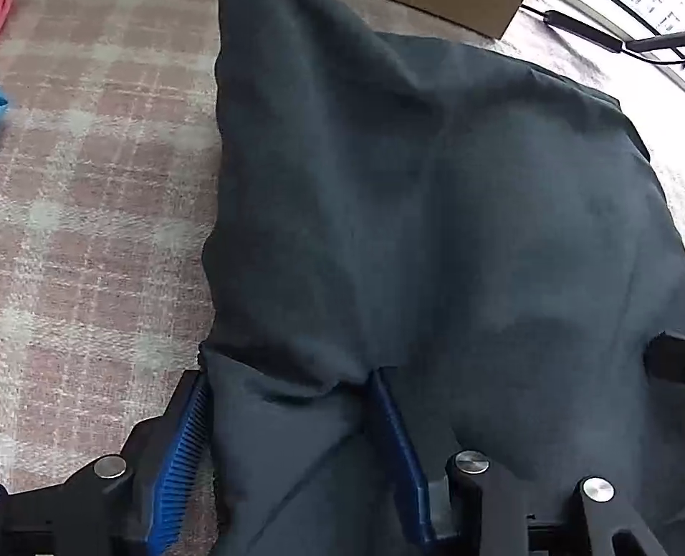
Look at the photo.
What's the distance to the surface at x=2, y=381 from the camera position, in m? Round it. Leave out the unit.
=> 0.11
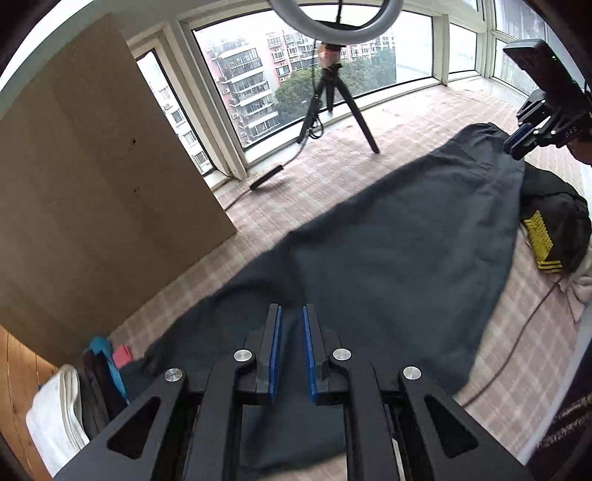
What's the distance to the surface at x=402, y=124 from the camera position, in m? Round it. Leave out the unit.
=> 0.43
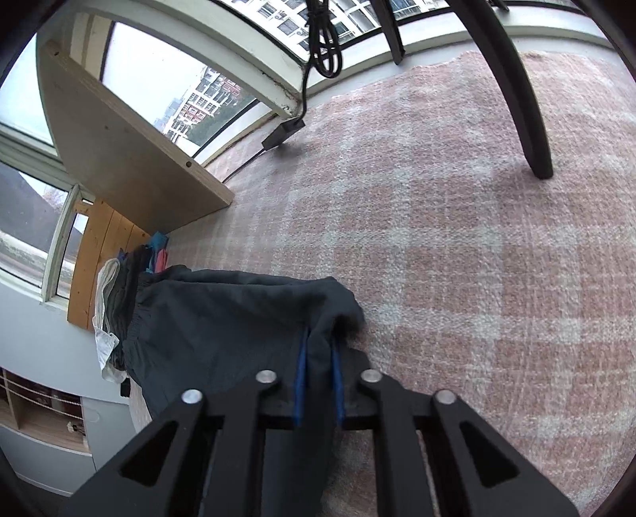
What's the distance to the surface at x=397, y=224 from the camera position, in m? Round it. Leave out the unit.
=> 0.13
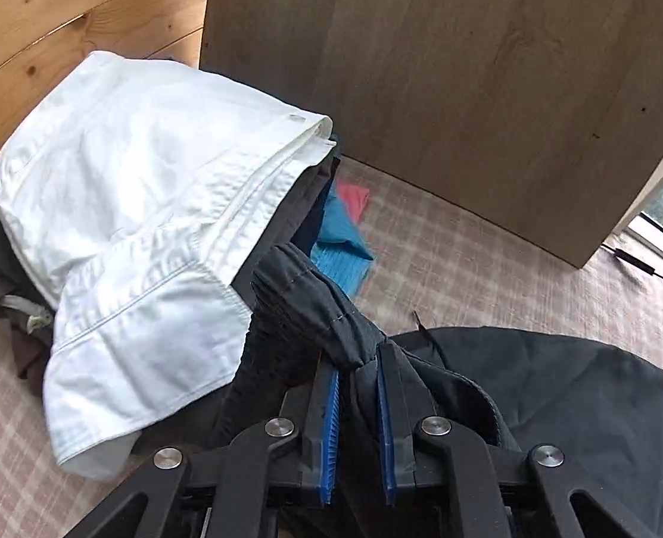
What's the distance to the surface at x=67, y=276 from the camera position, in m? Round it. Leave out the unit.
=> 0.18
